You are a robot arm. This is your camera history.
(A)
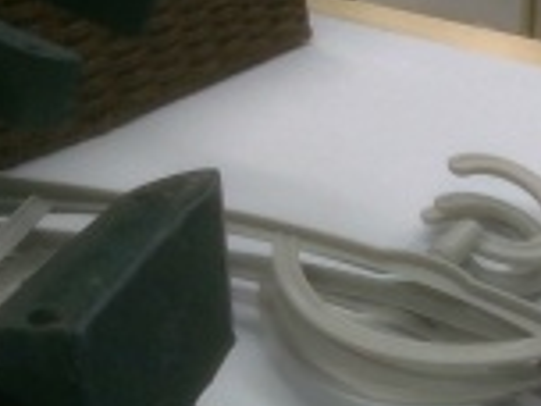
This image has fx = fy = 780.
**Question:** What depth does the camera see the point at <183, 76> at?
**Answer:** I'd estimate 20.6 inches.

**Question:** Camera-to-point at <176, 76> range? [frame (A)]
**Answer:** 20.5 inches.

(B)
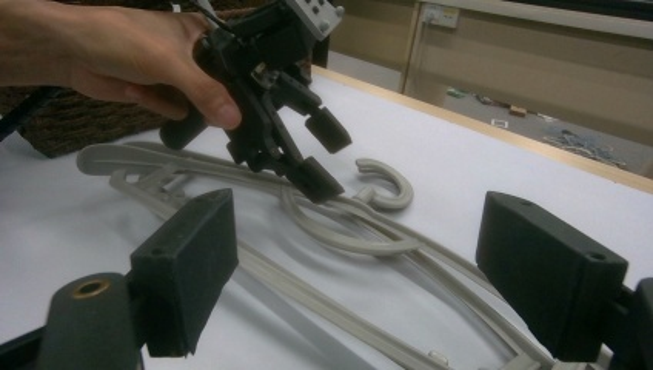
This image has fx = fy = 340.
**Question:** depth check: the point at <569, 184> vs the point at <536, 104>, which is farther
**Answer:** The point at <536, 104>, it's more distant.

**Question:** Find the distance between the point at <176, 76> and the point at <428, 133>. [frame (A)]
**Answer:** roughly 6.8 inches

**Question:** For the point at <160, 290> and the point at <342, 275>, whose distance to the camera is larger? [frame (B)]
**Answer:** The point at <342, 275> is the more distant one.

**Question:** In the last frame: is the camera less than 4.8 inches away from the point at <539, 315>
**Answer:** yes

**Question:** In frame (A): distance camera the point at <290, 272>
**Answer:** Somewhere near 11.7 inches.

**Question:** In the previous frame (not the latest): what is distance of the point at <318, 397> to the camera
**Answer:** Its depth is about 11.3 inches.

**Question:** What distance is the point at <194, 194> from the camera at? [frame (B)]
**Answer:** Close to 12.0 inches.

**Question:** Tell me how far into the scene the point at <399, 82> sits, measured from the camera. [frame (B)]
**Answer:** That's 71.2 inches.

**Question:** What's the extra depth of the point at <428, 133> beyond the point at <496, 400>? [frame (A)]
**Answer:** About 7.3 inches.

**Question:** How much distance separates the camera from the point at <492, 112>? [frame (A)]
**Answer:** Roughly 18.1 inches.

